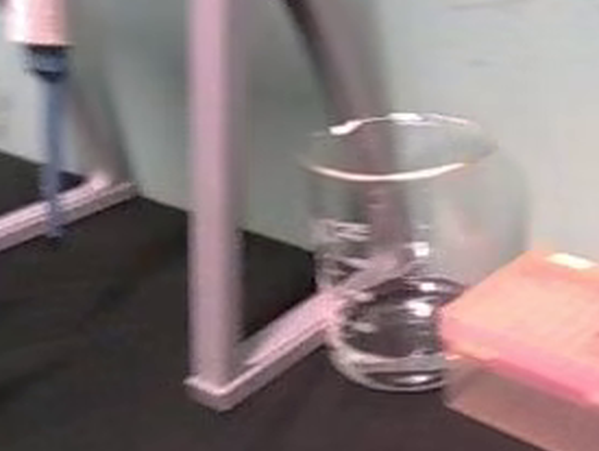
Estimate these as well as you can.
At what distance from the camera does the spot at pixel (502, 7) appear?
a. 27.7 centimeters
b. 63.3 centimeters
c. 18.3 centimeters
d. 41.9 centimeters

d

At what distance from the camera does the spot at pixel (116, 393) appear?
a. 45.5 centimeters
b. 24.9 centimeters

a

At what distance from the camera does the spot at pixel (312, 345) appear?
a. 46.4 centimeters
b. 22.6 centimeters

a

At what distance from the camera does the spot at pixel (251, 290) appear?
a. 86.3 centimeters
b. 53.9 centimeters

b

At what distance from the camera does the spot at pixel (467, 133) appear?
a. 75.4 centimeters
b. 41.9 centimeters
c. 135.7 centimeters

b

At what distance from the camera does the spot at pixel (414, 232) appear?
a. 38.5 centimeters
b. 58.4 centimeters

a

